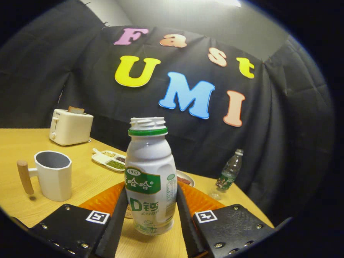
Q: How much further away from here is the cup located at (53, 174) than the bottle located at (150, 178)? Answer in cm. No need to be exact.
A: 3 cm.
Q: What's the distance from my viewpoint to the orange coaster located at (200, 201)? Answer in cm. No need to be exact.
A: 9 cm.
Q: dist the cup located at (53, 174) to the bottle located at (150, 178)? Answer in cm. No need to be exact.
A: 19 cm.
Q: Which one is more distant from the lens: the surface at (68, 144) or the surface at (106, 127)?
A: The surface at (106, 127).
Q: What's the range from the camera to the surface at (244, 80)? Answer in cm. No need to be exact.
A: 80 cm.
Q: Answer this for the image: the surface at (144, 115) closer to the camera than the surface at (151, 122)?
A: No.
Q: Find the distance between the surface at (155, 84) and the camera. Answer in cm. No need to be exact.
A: 82 cm.
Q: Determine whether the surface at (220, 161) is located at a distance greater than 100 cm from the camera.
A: No.
